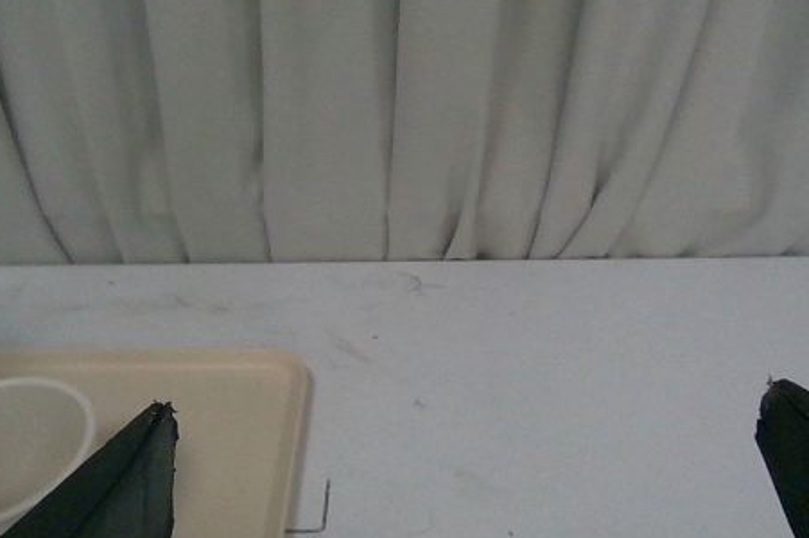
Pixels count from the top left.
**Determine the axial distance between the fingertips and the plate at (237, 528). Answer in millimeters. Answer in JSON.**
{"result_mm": 185}

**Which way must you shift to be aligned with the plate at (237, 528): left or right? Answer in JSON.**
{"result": "left"}

